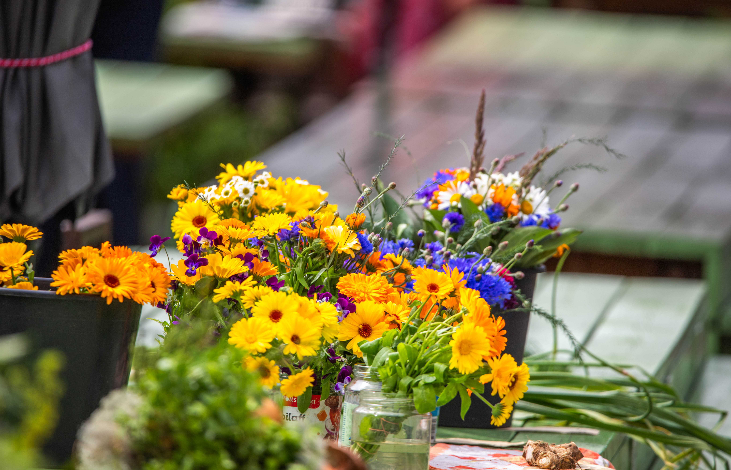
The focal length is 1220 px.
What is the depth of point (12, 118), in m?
1.75
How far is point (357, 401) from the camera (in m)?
1.23
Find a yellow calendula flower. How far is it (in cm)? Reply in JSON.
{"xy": [365, 287], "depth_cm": 125.2}
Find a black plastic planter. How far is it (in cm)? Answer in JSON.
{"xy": [511, 348], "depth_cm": 150.2}
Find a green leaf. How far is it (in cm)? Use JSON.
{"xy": [548, 247], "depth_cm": 148.2}
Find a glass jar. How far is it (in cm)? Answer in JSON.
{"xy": [354, 400], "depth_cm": 123.5}
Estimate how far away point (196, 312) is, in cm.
126.8
